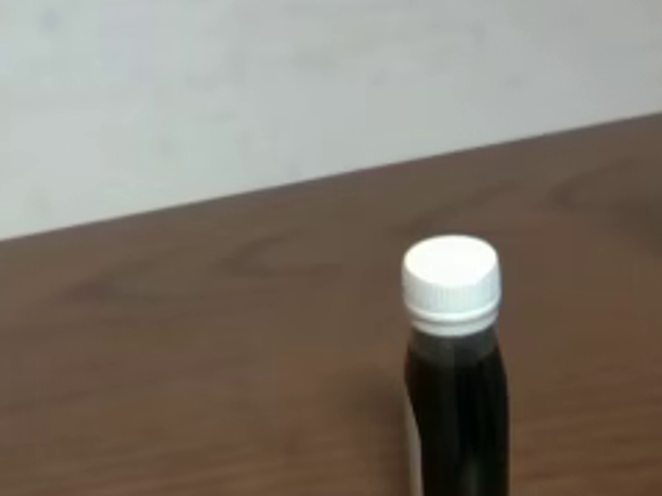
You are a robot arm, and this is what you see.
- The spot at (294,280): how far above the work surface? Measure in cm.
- 0.0 cm
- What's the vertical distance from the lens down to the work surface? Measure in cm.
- 25.0 cm
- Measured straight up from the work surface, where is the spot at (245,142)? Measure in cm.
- 3.6 cm
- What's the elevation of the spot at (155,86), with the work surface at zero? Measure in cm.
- 8.3 cm
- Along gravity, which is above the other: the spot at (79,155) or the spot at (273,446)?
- the spot at (79,155)
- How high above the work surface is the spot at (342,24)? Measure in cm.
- 10.1 cm
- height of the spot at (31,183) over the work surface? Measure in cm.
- 3.5 cm
